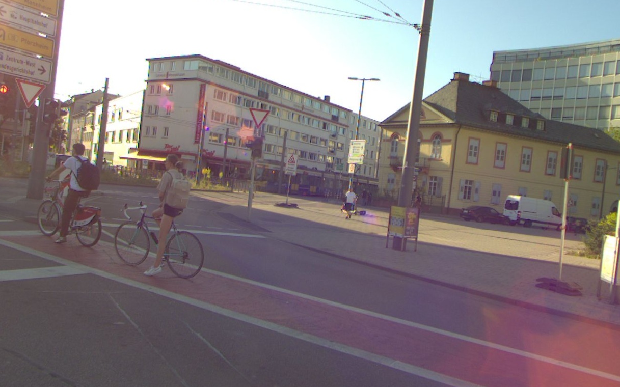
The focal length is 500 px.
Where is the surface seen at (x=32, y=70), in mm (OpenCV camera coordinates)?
(-7928, -3389, 13926)

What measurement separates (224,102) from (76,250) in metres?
62.4

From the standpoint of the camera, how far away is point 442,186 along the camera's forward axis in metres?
51.7

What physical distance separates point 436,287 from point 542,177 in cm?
5107

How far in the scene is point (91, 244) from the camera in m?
8.82

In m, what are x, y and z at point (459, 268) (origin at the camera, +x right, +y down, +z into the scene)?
(3.63, 1.77, 12.53)

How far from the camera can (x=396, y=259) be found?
1299cm

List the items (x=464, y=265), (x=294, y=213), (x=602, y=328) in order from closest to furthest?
(x=602, y=328) → (x=464, y=265) → (x=294, y=213)

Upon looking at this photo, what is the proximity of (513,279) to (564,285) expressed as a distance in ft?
4.00

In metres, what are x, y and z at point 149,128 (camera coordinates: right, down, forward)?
(-22.56, -8.84, 69.34)

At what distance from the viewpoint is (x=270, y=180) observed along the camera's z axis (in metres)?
54.1

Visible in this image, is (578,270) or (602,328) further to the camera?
(578,270)

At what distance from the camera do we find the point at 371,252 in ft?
45.2

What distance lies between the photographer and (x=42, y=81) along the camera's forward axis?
14208mm

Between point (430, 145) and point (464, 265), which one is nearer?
point (464, 265)

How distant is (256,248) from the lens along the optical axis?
474 inches

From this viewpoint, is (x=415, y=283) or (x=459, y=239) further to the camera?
(x=459, y=239)

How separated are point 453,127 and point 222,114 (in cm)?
3219

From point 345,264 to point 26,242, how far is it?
6.48 metres

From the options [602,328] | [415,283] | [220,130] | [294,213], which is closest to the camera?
[602,328]

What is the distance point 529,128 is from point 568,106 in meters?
31.0

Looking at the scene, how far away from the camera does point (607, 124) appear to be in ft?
252

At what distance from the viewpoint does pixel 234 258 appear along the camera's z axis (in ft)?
33.1
